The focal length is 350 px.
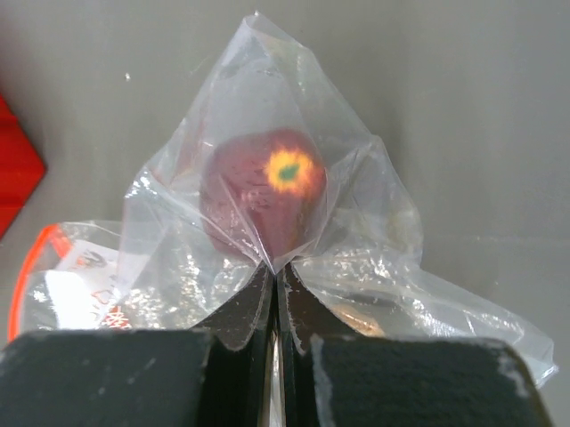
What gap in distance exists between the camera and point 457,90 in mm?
198

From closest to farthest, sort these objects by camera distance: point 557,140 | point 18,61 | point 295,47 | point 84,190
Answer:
point 557,140 < point 295,47 < point 84,190 < point 18,61

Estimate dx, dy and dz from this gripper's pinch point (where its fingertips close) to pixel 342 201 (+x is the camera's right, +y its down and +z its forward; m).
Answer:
(0.037, -0.029, 0.053)

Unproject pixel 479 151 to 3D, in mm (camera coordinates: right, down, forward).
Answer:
(110, -37, 195)

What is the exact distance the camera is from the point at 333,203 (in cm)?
19.9

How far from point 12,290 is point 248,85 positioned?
1.100 feet

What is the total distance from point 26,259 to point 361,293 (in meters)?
0.335

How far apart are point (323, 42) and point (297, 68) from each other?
23 mm

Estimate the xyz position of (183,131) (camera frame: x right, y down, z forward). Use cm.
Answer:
(-7.9, -6.6, 27.0)

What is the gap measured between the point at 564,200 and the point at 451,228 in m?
0.056

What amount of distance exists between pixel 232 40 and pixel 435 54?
0.458 feet

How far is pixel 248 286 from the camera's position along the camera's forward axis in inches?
4.17

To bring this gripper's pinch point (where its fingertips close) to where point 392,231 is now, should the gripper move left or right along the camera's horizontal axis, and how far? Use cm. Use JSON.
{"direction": "right", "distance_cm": 6.7}

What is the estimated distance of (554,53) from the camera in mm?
180

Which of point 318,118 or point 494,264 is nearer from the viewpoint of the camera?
point 494,264

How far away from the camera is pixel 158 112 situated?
281mm

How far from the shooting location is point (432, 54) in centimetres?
20.2

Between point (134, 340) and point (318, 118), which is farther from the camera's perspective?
point (318, 118)

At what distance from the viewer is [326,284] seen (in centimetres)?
20.2

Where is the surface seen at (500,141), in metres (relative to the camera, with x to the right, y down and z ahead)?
(0.119, -0.041, 0.191)

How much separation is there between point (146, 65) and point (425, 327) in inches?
11.14

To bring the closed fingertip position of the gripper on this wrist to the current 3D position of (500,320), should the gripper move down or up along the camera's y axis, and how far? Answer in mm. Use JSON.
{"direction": "down", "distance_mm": 38}

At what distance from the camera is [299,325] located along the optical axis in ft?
0.259

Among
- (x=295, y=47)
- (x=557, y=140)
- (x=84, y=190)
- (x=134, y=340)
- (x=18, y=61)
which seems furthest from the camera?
(x=18, y=61)

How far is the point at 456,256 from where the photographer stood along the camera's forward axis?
0.662 feet

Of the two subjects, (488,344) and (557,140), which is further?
(557,140)

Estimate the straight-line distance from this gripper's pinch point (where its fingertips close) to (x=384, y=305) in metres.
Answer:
0.087
